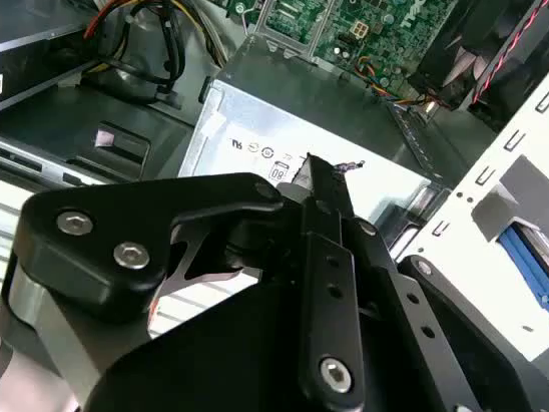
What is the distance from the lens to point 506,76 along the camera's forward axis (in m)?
0.19

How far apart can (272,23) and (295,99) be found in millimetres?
116

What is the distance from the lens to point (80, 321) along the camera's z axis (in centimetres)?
7.1

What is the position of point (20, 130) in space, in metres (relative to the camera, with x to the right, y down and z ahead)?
(-0.156, -0.046, 0.247)

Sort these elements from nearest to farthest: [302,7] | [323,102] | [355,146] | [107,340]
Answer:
[107,340]
[355,146]
[323,102]
[302,7]

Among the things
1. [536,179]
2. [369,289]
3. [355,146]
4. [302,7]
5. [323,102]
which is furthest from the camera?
[536,179]

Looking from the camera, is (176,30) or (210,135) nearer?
(210,135)

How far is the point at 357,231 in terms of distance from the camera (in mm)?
121

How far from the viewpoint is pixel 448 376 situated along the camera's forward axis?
0.07m

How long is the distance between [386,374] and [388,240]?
162 millimetres

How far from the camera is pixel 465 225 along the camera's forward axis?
1.371 feet

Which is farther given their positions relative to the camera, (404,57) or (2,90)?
(404,57)

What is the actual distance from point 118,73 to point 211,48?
0.09m

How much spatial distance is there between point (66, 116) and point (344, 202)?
0.24m

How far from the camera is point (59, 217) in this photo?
0.249ft

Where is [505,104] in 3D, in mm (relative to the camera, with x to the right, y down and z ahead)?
(115, -50, 192)

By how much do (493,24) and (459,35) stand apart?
3.5 centimetres

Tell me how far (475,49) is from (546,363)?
6.534ft

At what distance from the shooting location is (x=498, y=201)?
383 millimetres

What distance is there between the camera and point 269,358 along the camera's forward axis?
71 mm

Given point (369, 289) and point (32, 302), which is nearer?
point (32, 302)

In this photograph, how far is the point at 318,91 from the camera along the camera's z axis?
10.45 inches

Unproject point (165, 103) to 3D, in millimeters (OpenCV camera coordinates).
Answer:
(-98, -93, 362)
